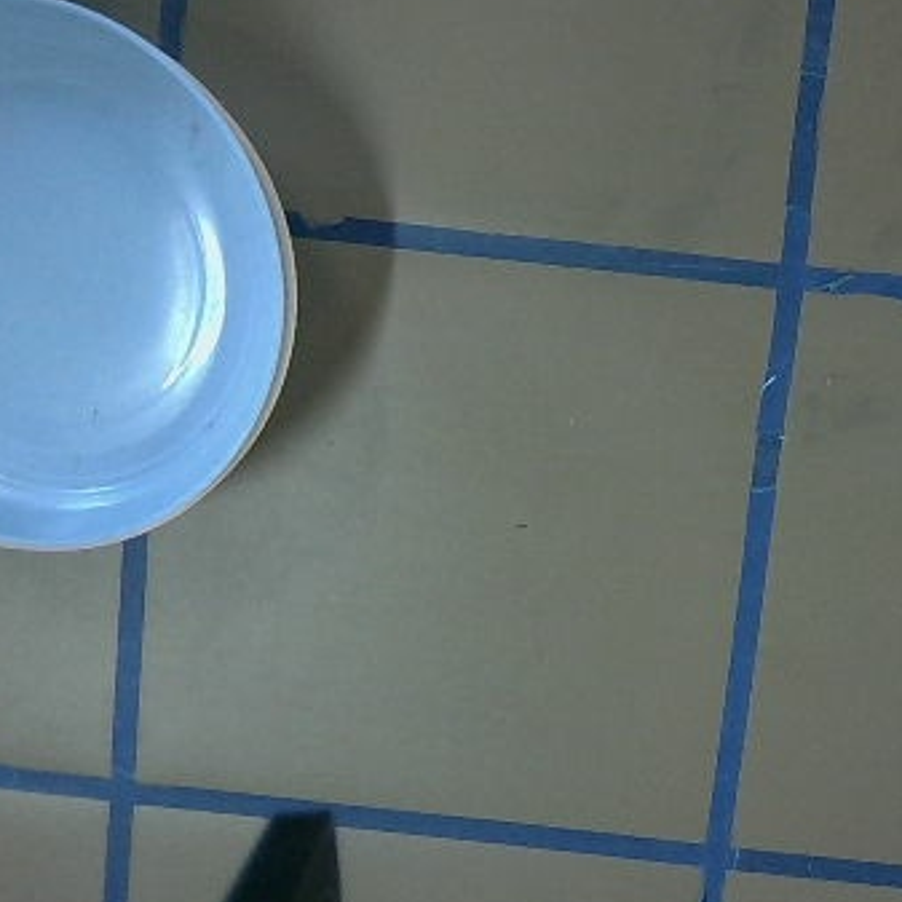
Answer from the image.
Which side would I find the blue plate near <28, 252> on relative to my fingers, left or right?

left

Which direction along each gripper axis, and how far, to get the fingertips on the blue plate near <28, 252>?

24.1 cm left, 7.3 cm up and 32.9 cm forward

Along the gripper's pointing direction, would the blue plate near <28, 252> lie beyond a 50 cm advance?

no

